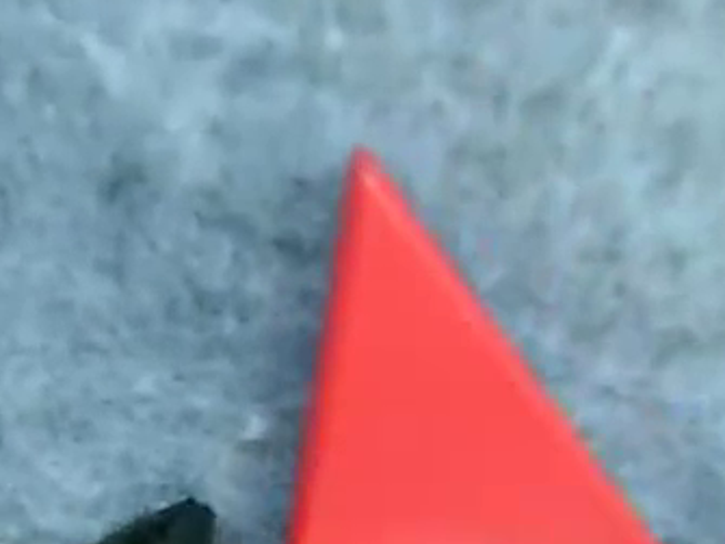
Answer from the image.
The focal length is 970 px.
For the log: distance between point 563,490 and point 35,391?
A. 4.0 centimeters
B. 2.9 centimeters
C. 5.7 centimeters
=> C.
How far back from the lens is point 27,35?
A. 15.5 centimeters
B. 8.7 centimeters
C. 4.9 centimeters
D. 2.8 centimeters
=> B.
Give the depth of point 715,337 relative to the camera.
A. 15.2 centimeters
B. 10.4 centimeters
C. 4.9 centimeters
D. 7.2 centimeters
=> B.
